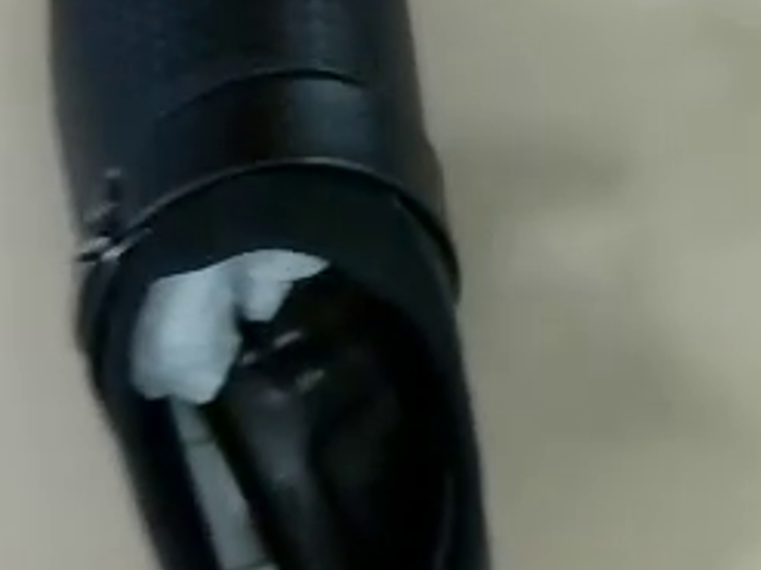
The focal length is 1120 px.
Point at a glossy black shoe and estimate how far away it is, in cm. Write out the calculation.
Location: (232, 50)
Opposite edges: (80, 247), (441, 205)
Size in pixels = √((441 − 80)² + (247 − 205)²) = 363 px
Actual size ≈ 7.3 cm
Depth = focal length × actual size ÷ size in pixels = 1120 × 7.3 ÷ 363 = 22.5 cm
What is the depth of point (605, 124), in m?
0.295
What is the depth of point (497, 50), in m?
0.289
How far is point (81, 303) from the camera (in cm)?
21.1
